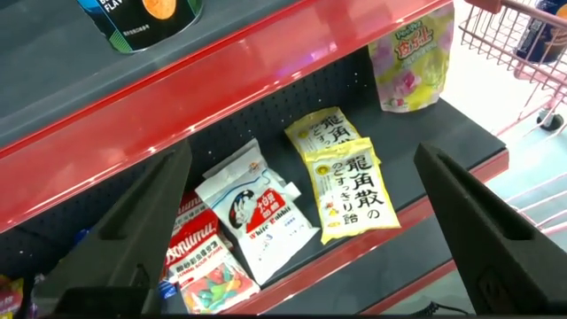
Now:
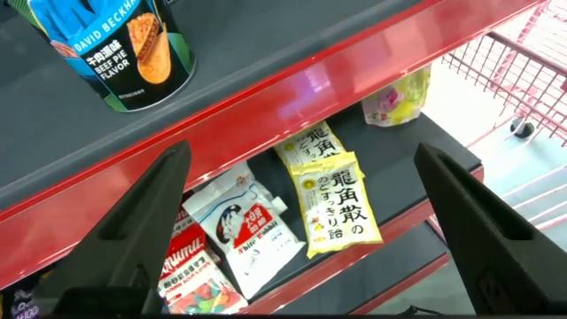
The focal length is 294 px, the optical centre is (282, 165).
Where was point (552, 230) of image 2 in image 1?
out of view
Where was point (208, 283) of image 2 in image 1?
[220, 268]
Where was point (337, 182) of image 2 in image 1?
[352, 168]
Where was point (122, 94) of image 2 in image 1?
[127, 30]
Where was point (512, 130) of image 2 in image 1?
[538, 122]
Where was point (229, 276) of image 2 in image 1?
[241, 262]
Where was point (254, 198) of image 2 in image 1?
[267, 183]
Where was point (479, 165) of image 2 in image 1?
[503, 149]
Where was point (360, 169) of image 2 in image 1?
[375, 155]
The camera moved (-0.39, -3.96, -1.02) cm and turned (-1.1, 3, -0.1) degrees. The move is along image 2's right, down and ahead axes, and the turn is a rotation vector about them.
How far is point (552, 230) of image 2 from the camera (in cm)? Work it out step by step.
Same point in image 1: out of view, so can't triangulate
Depth by eye: about 94.1 cm
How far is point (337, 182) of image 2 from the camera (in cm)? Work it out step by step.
Same point in image 1: (352, 168)
Lens distortion: small
With the camera's turn undone = (352, 168) rotated by (1.1, -3, 0.1) degrees = (336, 162)
Shift in y = 162 - 182 = -20 px
Pixels from centre = 162 - 165 = -3 px
Depth = (focal length * move down - pixels from centre * move ahead) / shift = (294 * (-3.96) - (-3) * (-1.02)) / (-20) = (-1164.24 - 3.06) / (-20) = -1167.3 / (-20) = 58.4 cm
